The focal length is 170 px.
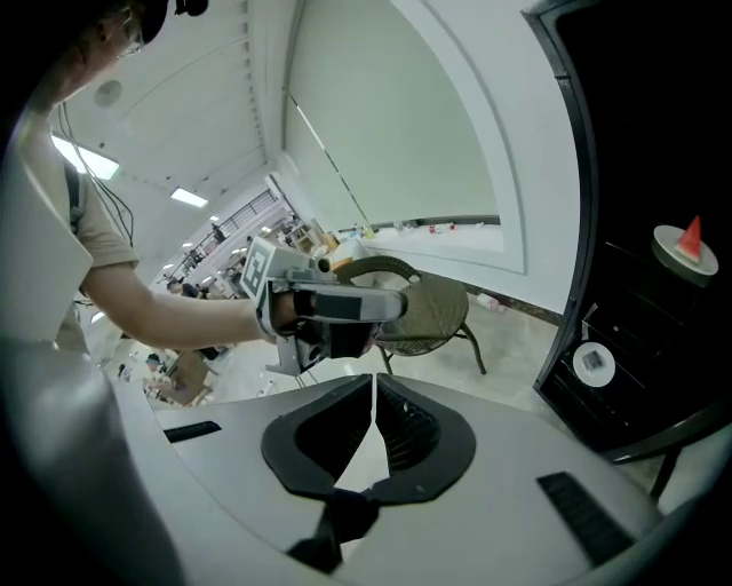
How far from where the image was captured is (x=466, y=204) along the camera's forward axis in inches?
34.11

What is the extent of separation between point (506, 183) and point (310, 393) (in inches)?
31.82

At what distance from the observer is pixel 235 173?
7.922ft

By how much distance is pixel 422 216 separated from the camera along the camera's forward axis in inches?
48.70

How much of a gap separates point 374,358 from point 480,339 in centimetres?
66.7

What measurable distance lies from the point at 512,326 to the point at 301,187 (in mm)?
3754

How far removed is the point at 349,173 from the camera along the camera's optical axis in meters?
1.56

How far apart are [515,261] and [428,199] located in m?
0.70

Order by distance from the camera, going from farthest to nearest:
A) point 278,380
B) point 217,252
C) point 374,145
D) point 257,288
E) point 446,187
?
point 217,252 → point 278,380 → point 374,145 → point 446,187 → point 257,288

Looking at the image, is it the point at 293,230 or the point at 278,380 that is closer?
the point at 278,380

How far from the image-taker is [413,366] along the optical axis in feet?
3.03

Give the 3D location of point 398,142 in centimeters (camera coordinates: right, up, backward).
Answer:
(15.4, 95.4, -88.9)

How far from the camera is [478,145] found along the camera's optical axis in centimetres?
56.9

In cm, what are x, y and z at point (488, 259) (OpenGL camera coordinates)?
(59.7, 17.5, -79.8)

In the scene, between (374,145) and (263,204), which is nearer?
(374,145)

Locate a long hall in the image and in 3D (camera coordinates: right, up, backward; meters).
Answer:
(223,235), at (-3.698, 1.413, -3.336)

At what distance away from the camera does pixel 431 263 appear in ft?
4.17

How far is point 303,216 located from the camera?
3944mm
